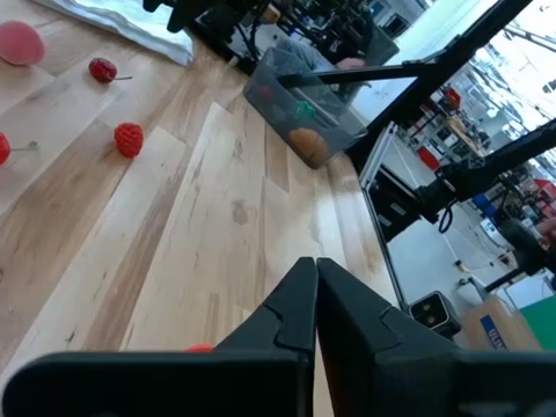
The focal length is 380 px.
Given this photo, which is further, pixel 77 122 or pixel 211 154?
pixel 211 154

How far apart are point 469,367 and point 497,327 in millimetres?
3554

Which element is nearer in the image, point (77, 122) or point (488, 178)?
point (77, 122)

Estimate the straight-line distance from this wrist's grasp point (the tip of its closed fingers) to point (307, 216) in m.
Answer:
0.367

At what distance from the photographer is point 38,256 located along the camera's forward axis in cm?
21.1

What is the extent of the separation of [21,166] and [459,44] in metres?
0.691

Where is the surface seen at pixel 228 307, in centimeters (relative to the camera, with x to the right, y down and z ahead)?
(-3.7, 7.4, 28.2)

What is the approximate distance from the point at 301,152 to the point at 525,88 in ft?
16.124

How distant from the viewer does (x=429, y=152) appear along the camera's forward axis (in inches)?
192.49

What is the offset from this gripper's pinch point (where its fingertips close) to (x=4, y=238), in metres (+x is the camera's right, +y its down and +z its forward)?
(-0.162, -0.004, 0.097)

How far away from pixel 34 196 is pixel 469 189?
815mm

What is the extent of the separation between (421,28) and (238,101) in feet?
13.468

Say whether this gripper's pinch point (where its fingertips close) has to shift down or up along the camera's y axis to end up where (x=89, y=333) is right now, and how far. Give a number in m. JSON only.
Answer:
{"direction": "down", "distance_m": 0.047}

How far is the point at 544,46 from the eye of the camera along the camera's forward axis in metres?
4.169

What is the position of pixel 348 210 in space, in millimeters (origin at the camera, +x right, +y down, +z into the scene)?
(110, 3, 588)

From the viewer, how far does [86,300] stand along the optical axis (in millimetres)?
213

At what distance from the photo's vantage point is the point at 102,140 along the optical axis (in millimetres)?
310

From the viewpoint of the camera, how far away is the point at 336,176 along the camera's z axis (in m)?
0.658

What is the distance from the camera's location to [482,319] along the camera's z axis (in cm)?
314.7

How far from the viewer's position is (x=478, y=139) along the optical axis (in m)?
4.619

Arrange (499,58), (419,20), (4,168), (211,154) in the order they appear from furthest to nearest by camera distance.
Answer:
(499,58), (419,20), (211,154), (4,168)

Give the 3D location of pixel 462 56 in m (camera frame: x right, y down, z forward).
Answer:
(0.334, -0.275, 0.666)

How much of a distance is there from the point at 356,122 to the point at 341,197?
0.143 m

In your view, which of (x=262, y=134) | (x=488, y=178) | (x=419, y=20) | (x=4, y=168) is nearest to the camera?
(x=4, y=168)

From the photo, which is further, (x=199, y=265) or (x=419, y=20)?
(x=419, y=20)

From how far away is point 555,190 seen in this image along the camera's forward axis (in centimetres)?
422.6

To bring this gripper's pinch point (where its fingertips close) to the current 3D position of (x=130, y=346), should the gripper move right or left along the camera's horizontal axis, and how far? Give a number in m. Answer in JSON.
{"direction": "left", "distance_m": 0.096}
